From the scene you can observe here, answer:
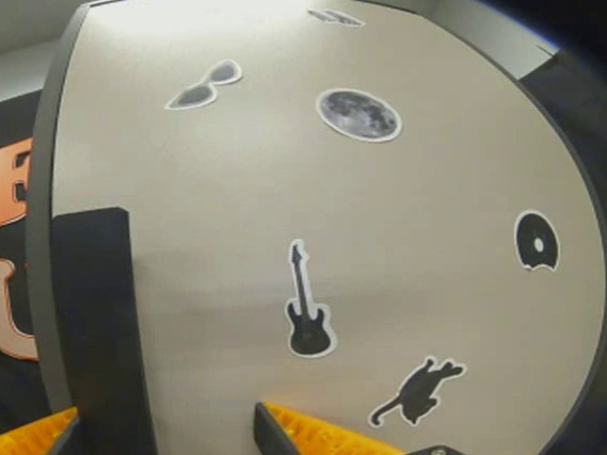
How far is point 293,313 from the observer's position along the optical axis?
0.143 metres

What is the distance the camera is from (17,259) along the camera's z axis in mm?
631

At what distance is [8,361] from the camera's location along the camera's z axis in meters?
0.627

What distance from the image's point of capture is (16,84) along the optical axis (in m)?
0.960

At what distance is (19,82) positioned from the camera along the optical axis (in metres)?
0.970

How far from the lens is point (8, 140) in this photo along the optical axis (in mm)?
774

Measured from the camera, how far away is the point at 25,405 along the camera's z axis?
60.9 centimetres

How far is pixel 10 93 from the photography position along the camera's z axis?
93.5 centimetres

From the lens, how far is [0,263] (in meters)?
0.590

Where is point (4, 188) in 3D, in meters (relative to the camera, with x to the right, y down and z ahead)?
(-0.795, -0.169, 0.665)
